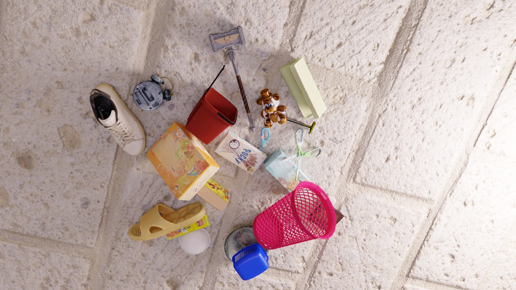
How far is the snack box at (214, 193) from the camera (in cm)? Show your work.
Edges: (202, 187), (227, 205)
Real size parallel to the image plane: about 9.9 cm
Size in pixels = sqrt((227 - 202)^2 + (205 - 187)^2) = 31 px
Focal length: about 370 px
Distance from the camera = focal length * real size / size in pixels = 370 * 9.9 / 31 = 118.2 cm
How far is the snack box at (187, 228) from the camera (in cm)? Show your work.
Edges: (168, 239), (208, 218)
Real size parallel to the image plane: about 15.3 cm
Size in pixels = sqrt((208 - 168)^2 + (239 - 218)^2) = 45 px
Distance from the camera = focal length * real size / size in pixels = 370 * 15.3 / 45 = 125.8 cm
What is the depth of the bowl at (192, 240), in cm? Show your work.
Edges: (181, 247), (210, 237)
Real size parallel to the image plane: about 10.8 cm
Size in pixels = sqrt((210 - 181)^2 + (247 - 237)^2) = 31 px
Distance from the camera = focal length * real size / size in pixels = 370 * 10.8 / 31 = 128.9 cm
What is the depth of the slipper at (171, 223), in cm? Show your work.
Edges: (128, 232), (202, 203)
Real size parallel to the image plane: about 26.1 cm
Size in pixels = sqrt((202 - 128)^2 + (232 - 203)^2) = 79 px
Distance from the camera = focal length * real size / size in pixels = 370 * 26.1 / 79 = 122.2 cm
